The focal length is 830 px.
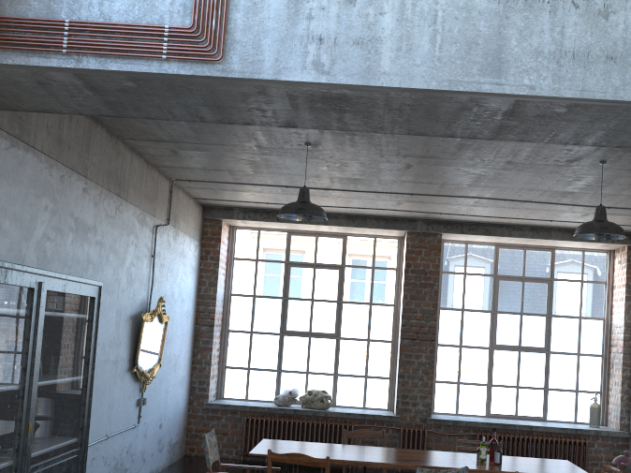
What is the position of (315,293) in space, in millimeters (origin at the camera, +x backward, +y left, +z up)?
(-13764, -10, -950)

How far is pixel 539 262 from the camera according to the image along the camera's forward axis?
13.6 meters

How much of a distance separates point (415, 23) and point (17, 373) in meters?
3.18

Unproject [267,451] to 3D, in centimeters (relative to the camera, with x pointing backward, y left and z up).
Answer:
(-756, 44, -198)

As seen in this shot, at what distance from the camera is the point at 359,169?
31.0ft

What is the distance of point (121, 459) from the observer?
30.9 feet

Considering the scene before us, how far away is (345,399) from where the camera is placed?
13518 mm

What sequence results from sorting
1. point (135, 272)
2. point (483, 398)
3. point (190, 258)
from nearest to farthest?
point (135, 272) → point (190, 258) → point (483, 398)

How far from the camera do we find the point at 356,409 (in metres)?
13.2

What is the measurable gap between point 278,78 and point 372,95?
57cm

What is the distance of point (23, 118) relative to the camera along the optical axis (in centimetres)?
642

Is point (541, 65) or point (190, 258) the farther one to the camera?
point (190, 258)

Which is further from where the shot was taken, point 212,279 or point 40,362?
point 212,279

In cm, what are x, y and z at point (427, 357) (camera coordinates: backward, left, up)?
(-1275, -174, -187)

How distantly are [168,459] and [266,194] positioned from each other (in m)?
4.01

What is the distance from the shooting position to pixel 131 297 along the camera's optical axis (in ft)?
31.1

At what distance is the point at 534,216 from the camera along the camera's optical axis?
468 inches

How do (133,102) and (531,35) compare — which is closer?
(531,35)

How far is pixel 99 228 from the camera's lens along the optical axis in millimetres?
8280

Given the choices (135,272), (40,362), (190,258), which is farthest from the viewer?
(190,258)

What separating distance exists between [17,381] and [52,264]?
6.95 feet

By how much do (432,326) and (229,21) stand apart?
8.70 m

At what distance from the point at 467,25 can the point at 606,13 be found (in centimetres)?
79
